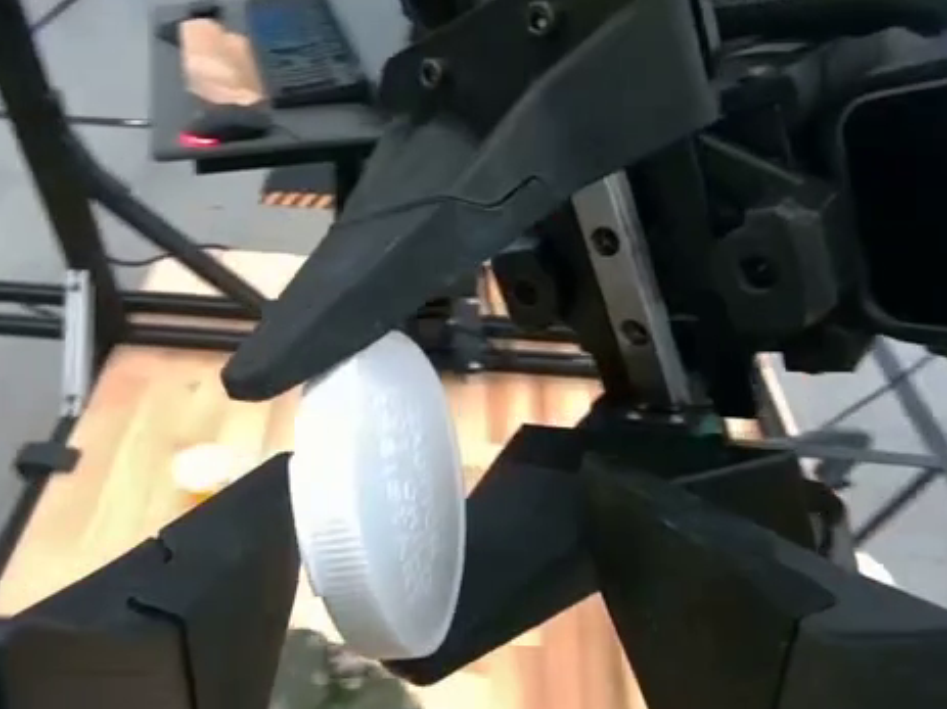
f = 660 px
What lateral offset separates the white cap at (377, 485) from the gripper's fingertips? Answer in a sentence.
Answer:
Seen from the wrist camera, the white cap at (377, 485) is offset from the fingertips by 1.2 cm to the left.
